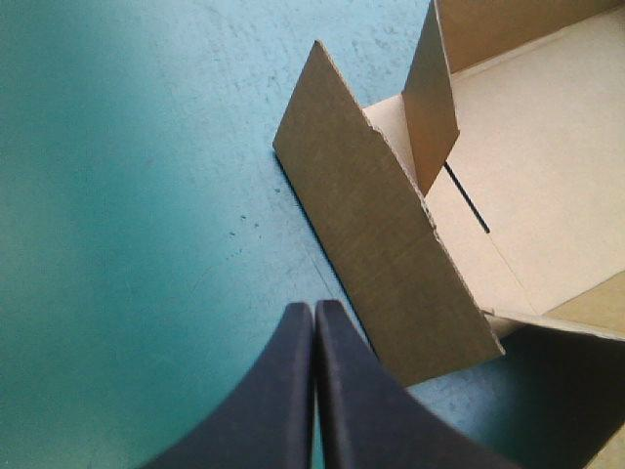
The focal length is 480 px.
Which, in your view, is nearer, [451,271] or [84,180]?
[451,271]

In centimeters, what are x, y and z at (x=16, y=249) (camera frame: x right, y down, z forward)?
(-18.5, 2.5, 30.8)

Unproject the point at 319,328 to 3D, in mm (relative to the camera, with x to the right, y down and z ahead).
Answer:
(2, 25, 100)

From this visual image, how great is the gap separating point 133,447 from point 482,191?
26.4cm

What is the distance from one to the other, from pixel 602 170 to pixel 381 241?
0.19 metres

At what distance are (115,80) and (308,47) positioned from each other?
14.6cm

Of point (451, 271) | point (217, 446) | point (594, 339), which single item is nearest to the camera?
point (217, 446)

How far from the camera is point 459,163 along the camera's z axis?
0.34 meters

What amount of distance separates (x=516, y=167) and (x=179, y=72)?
0.828 ft

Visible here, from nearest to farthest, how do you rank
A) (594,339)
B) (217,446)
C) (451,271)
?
(217,446) → (451,271) → (594,339)

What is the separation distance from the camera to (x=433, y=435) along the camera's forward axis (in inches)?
2.54

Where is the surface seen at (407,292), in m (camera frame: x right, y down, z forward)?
(0.050, 0.042, 0.245)

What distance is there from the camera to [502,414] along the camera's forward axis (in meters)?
0.28

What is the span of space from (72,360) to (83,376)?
1.2 cm

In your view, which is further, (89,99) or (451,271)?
(89,99)

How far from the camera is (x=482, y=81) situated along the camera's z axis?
363 mm

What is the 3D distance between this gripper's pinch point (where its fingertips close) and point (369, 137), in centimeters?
13.5

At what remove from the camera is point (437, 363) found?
0.24m

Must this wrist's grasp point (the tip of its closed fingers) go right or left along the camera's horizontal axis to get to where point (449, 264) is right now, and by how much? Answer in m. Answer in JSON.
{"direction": "right", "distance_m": 0.060}

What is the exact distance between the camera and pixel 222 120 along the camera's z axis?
348 millimetres

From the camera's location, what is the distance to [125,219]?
317 millimetres

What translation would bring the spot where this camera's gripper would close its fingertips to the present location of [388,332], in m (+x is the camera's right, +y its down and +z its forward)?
(0.043, 0.037, 0.152)

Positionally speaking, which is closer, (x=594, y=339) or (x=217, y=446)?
(x=217, y=446)

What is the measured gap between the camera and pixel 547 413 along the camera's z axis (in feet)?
0.91

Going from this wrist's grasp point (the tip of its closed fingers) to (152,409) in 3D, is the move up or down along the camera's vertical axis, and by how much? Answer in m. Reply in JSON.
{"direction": "down", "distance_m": 0.081}

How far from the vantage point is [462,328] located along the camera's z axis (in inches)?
8.53

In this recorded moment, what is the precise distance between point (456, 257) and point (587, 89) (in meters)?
0.17
